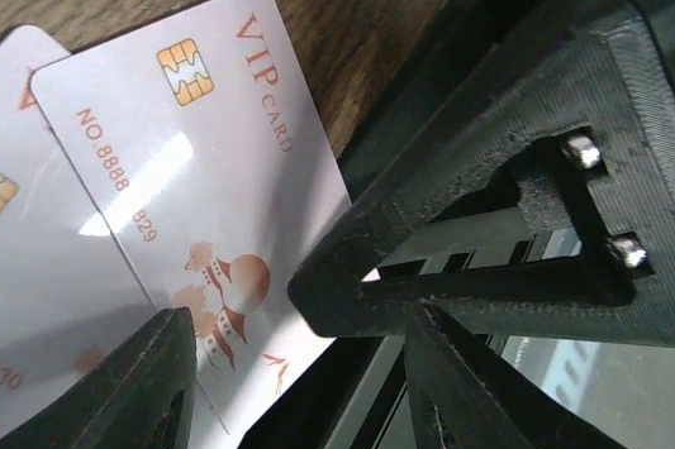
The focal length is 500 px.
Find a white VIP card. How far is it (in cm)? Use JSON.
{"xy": [184, 120], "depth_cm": 9.9}
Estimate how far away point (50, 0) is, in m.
0.083
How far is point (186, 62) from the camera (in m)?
0.099
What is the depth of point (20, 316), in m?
0.081
